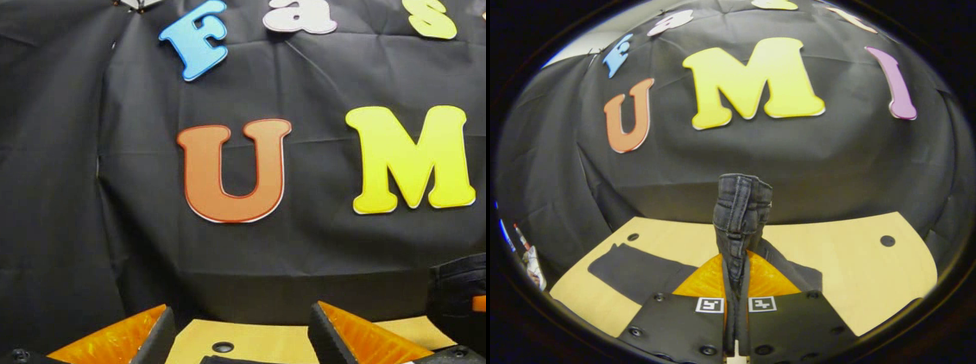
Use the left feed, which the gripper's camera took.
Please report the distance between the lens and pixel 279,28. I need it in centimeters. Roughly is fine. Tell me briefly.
In camera coordinates, pixel 279,28 has a depth of 67 cm.
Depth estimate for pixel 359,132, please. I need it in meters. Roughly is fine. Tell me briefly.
Seen from the camera, pixel 359,132 lies at a depth of 0.60 m.
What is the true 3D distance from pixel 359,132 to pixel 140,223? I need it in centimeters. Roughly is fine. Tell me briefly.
Pixel 359,132 and pixel 140,223 sit about 63 cm from each other.
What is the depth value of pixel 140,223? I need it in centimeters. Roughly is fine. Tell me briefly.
In camera coordinates, pixel 140,223 has a depth of 72 cm.
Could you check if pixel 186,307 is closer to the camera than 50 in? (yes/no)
Yes
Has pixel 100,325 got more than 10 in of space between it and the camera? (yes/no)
Yes
